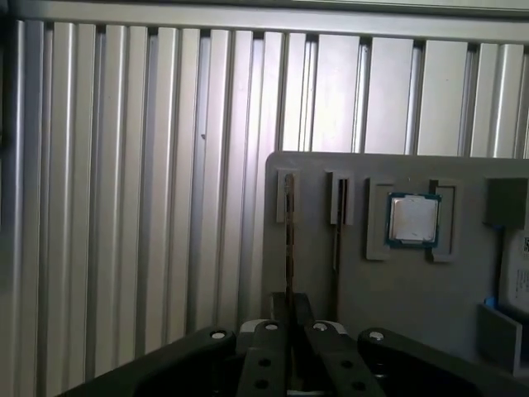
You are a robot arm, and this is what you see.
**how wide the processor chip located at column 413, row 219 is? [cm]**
approximately 3.6 cm

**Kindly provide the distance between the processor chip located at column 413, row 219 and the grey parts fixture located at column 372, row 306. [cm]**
approximately 7.1 cm

